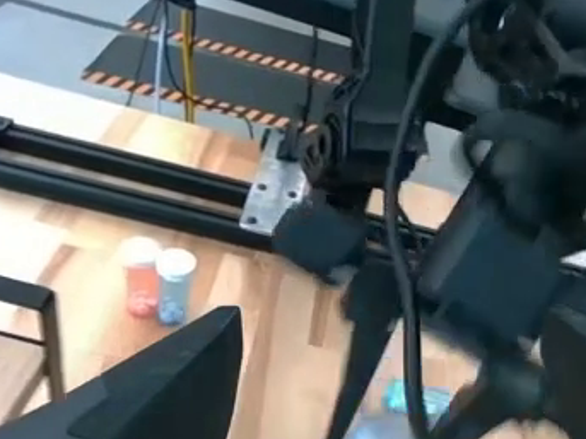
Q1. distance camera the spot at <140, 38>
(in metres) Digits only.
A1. 2.616

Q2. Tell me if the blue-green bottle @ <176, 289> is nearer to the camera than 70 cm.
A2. yes

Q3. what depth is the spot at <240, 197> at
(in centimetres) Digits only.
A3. 55.4

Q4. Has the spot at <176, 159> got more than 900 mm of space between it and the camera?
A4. no

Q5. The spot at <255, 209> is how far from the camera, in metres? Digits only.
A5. 0.530

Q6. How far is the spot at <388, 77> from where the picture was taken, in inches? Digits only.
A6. 17.1

